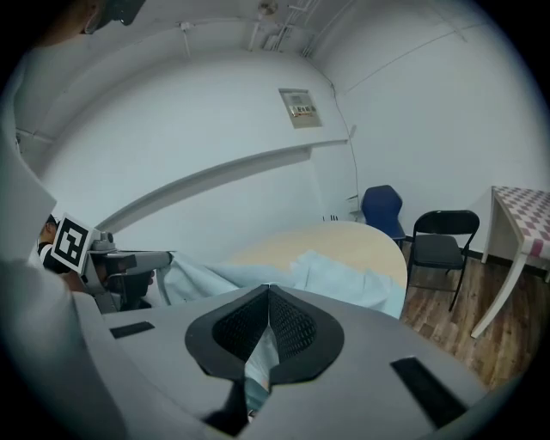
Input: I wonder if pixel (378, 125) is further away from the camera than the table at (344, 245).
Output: Yes.
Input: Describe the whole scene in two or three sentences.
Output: A gripper with dark textured jaws fills the foreground, pinching light blue cloth that spreads over a pale wooden table, while a second device with a black-and-white square marker is at the left. To the right are a blue chair, a black folding chair and a table with a red-and-white checked top, standing on a wood-look floor. The walls are white, with a small panel mounted on one and pipes running along the ceiling.
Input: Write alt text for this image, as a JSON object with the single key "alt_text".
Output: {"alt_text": "Fisheye view over a gripper's black jaws, with light blue cloth on a pale tabletop and chairs in a white room"}
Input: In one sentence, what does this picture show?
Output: A wide-angle view from a gripper shows its dark jaws holding pale blue fabric at a light wooden table in a white-walled room.
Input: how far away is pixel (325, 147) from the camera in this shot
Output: Around 138.8 cm.
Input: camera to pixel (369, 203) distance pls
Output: Around 117.6 cm.
